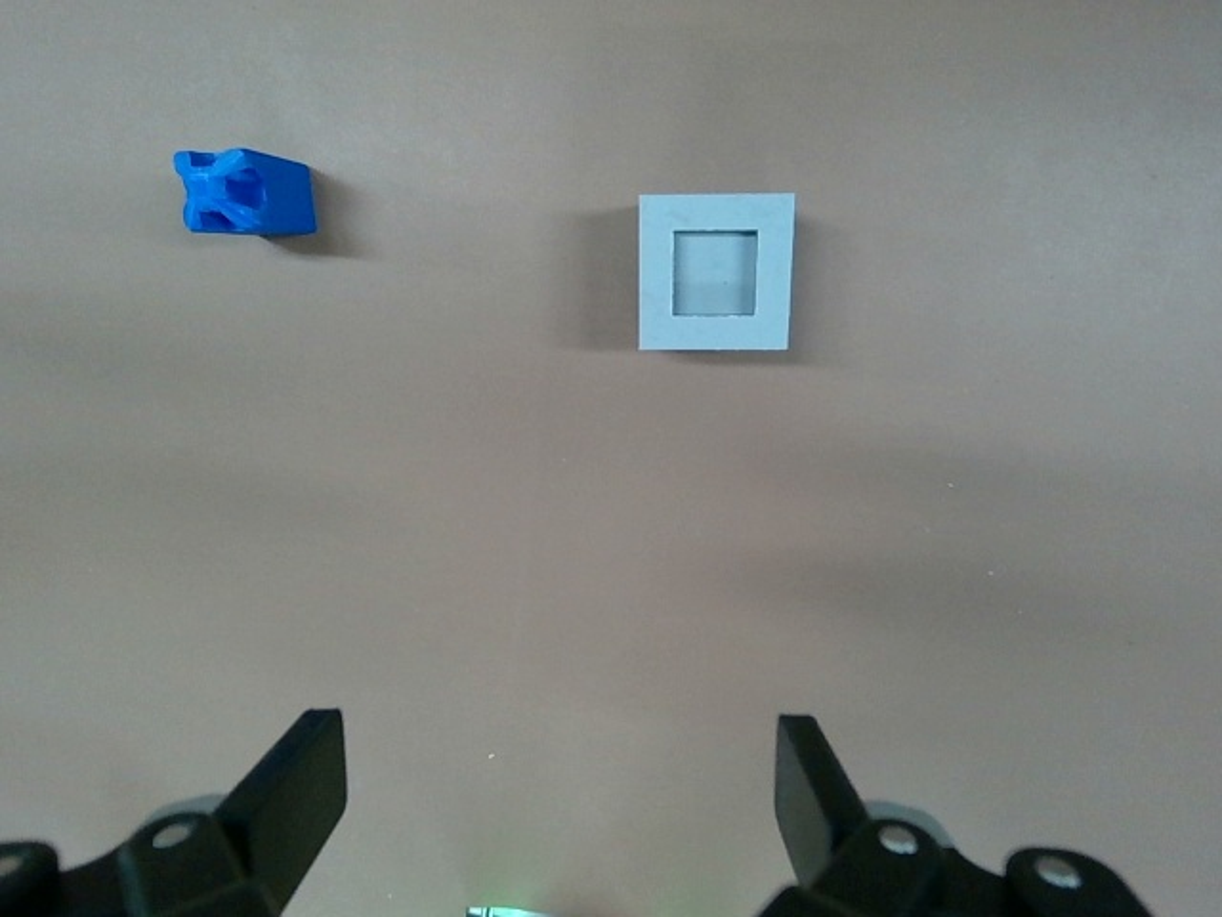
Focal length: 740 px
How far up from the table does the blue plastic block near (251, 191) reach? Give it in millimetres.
83
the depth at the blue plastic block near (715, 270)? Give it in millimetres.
438
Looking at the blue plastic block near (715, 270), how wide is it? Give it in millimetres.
88
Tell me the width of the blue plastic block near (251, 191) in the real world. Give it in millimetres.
47
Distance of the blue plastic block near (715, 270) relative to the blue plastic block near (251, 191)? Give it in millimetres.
285
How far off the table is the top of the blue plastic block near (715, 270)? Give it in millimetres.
79
